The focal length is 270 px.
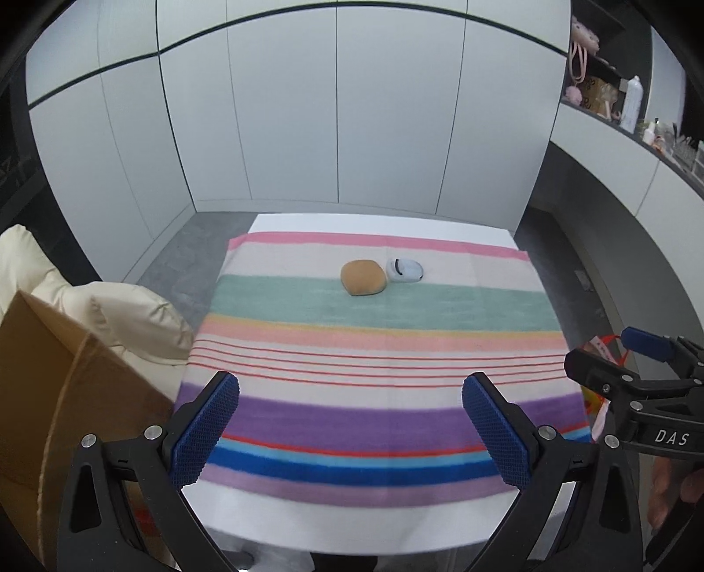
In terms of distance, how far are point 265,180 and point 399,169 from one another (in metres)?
0.644

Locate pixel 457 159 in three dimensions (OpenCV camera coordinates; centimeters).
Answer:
(44.8, -56.6, 96.2)

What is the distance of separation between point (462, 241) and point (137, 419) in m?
0.560

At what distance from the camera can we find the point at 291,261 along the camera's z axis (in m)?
0.424

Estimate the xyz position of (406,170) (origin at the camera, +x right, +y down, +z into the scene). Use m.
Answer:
(0.244, -0.538, 1.065)

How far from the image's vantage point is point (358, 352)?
321mm

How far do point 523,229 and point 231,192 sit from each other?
1.646 m

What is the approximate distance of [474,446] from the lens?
0.778 ft

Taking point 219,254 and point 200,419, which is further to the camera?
point 219,254

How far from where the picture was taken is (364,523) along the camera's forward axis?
191 mm

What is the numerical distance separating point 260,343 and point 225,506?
20.5 cm

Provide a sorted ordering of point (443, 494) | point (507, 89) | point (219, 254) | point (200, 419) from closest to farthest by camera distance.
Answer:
point (200, 419) < point (443, 494) < point (507, 89) < point (219, 254)

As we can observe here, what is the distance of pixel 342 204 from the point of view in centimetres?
126.3

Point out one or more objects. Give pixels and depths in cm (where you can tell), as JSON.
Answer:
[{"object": "small white-blue gadget", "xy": [405, 270], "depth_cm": 39.7}, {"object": "striped cloth", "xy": [374, 352], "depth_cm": 32.0}, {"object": "cardboard box", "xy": [66, 396]}, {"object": "cream puffy jacket", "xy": [110, 317]}]

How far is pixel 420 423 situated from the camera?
0.851ft

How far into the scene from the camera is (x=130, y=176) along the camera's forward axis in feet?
2.665

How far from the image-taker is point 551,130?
0.721 meters

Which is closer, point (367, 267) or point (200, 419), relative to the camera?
point (200, 419)
